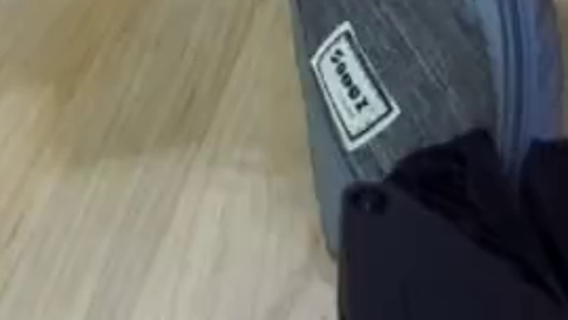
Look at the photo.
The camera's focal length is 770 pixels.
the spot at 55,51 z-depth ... 31 centimeters
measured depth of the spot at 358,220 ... 13 centimeters
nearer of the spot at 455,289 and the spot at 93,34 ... The spot at 455,289
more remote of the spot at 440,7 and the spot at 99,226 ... The spot at 99,226
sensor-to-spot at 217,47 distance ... 31 centimeters
